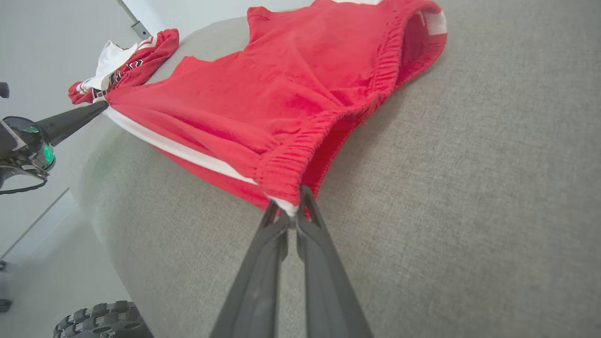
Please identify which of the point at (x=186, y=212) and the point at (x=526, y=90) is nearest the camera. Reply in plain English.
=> Depth-wise, of the point at (x=186, y=212) and the point at (x=526, y=90), the nearer is the point at (x=526, y=90).
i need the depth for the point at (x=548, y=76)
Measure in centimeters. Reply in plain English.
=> The camera sees the point at (x=548, y=76) at a depth of 14.1cm.
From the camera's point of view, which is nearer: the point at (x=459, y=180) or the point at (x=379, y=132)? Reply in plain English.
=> Comparing how far the point at (x=459, y=180) and the point at (x=379, y=132) are from the camera, the nearer is the point at (x=459, y=180).
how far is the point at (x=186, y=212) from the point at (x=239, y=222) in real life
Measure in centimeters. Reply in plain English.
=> The distance from the point at (x=239, y=222) to the point at (x=186, y=212) is 6.2cm.
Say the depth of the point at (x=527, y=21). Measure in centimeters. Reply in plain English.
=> The distance between the camera and the point at (x=527, y=21) comes out to 17.8cm.
